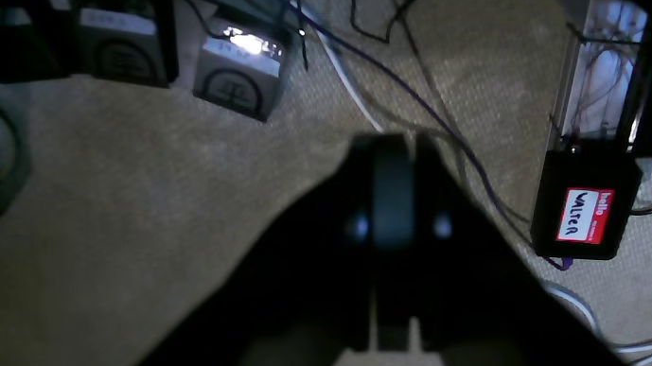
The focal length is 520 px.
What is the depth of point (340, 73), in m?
0.61
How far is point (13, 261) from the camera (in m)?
0.83
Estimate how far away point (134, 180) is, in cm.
72.6
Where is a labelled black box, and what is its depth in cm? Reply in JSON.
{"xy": [585, 215], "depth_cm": 60.2}
